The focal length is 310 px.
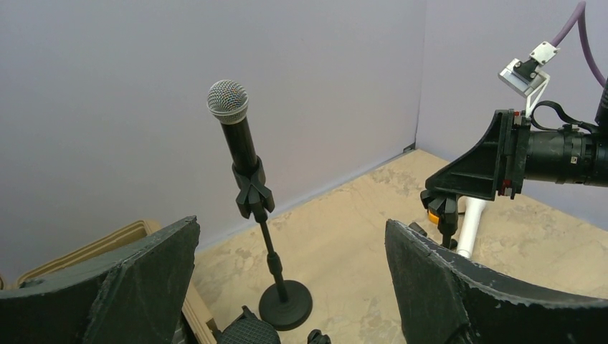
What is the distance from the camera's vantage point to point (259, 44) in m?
0.677

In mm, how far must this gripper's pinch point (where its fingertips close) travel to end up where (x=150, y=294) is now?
67

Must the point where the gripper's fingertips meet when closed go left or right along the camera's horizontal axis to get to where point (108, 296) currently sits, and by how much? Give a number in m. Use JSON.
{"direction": "left", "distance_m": 0.044}

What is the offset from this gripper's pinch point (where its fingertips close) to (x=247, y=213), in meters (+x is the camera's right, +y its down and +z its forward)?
(-0.082, 0.033, 0.300)

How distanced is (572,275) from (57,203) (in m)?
1.036

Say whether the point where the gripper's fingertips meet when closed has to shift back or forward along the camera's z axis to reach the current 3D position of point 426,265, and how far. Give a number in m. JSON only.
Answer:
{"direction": "back", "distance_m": 0.051}

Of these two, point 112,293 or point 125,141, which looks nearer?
point 112,293

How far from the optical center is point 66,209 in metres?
0.618

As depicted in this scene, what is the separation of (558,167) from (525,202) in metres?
0.587

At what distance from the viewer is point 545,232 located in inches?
27.83

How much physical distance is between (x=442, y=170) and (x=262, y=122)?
1.615ft

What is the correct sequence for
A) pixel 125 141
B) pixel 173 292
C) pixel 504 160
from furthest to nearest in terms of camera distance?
pixel 125 141 > pixel 504 160 > pixel 173 292

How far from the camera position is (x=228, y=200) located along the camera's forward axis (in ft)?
2.654

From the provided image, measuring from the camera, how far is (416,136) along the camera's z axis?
3.655 ft

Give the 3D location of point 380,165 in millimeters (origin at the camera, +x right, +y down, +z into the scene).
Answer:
(244, -32, 1051)

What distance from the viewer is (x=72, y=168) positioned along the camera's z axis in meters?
0.593

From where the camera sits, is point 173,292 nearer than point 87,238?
Yes

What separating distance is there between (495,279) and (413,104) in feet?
3.397

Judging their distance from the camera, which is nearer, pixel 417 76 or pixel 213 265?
pixel 213 265

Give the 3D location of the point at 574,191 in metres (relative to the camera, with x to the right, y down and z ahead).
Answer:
(0.637, 0.041, 0.729)

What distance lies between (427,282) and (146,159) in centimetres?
68.5

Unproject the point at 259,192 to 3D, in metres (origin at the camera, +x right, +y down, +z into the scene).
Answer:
(-0.071, 0.025, 0.439)

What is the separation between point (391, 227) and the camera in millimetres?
137

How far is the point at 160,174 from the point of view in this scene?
687 millimetres

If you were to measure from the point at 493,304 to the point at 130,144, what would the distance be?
0.701 metres

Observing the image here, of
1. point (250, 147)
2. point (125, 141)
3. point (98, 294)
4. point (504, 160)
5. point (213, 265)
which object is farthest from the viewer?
point (213, 265)

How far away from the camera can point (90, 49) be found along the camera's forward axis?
1.736 feet
